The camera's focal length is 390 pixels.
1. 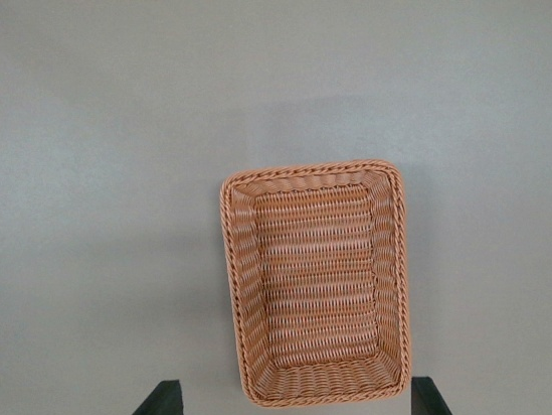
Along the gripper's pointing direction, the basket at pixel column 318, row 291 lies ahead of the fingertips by 42.8 cm.
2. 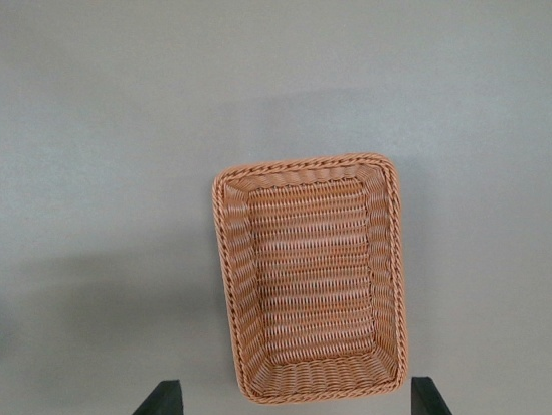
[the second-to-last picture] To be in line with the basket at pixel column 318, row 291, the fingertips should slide 0.7 cm right.
